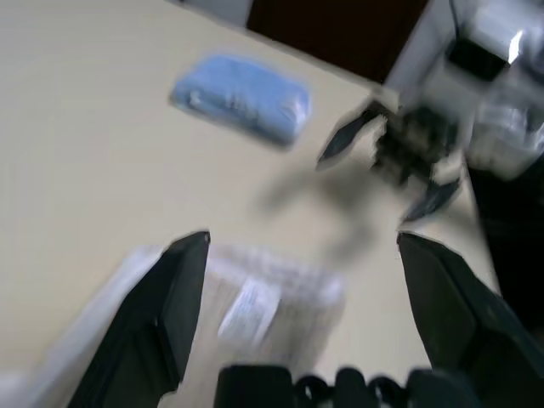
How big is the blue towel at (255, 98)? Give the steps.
True size ≈ 15.6 cm
Opposite edges: (188, 74), (308, 118)
Size in the image = √((308 - 188)² + (118 - 74)²) = 128 px
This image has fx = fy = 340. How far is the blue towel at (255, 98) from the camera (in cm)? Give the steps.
Distance = focal length × true size / size in the image = 340 × 15.6 / 128 = 41.4 cm
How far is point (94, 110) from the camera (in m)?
0.365
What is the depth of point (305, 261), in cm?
30.4
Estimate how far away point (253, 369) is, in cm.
6.5
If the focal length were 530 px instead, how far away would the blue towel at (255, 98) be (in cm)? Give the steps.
Distance = focal length × true size / size in the image = 530 × 15.6 / 128 = 64.6 cm
